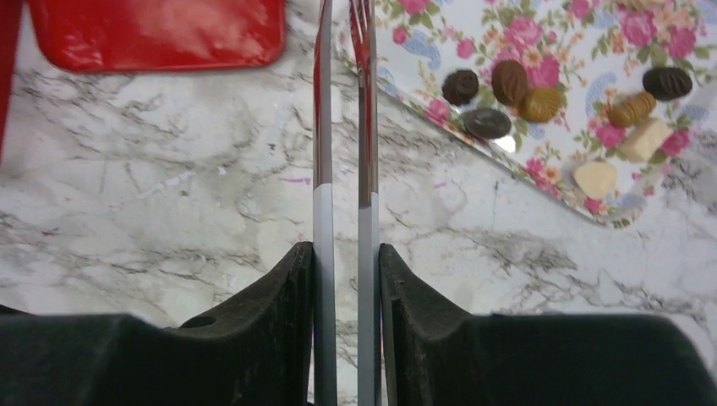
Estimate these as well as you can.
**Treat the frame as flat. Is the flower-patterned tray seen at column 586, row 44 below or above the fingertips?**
The flower-patterned tray seen at column 586, row 44 appears above the fingertips in the frame.

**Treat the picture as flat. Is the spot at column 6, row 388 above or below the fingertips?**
In the picture, the spot at column 6, row 388 is below the fingertips.

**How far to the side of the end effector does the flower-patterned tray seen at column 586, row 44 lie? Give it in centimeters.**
It comes to 19.2 cm to the right.

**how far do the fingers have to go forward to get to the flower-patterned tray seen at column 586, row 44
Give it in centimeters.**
Estimated 21.2 cm.

